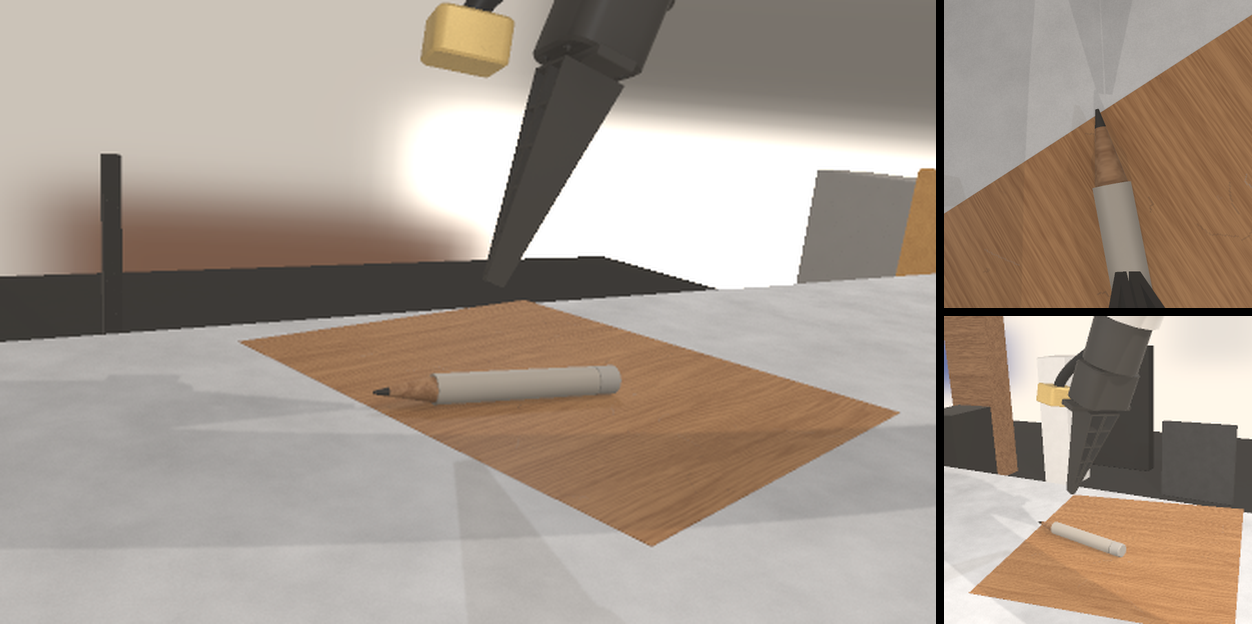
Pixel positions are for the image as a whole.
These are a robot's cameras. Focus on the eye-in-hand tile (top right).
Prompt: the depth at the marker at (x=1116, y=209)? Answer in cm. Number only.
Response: 15.6

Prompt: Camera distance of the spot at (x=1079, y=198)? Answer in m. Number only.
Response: 0.175

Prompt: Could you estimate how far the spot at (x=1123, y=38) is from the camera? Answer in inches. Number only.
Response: 7.1

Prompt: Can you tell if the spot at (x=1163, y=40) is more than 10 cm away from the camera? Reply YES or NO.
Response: YES

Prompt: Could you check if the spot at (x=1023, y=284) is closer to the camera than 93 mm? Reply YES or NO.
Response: NO

